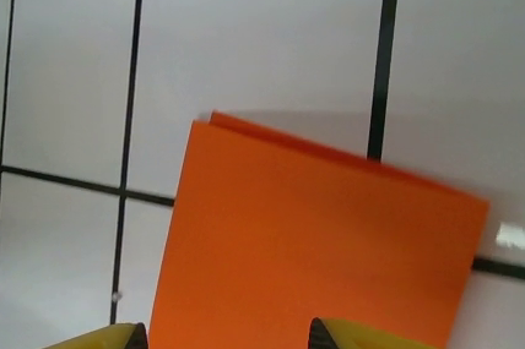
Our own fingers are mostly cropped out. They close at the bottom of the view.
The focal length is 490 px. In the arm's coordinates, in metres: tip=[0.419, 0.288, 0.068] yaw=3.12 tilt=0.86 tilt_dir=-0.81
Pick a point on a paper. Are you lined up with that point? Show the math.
Paper: at (317, 284)
Where the gripper would land if it went straight down: (341, 307)
Gap right in the image: about -0.007 m
Gap up in the image: about 0.006 m
Image right, in the arm's axes = (cos(yaw), sin(yaw)) = (cos(3.12), sin(3.12)) = (-1.000, 0.022)
Image up, in the arm's axes = (-sin(yaw), cos(yaw)) = (-0.022, -1.000)
Move = gap right * image right + gap up * image up = -0.007 * (-1.000, 0.022) + 0.006 * (-0.022, -1.000) = (0.007, -0.006) m
New position = tip + move = (0.419, 0.288) + (0.007, -0.006) = (0.426, 0.282) m
Distance to move = sqrt(0.007^2 + (-0.006)^2) = 0.009 m
Lined up (within 0.02 m)? 0.009 < 0.02, so yes
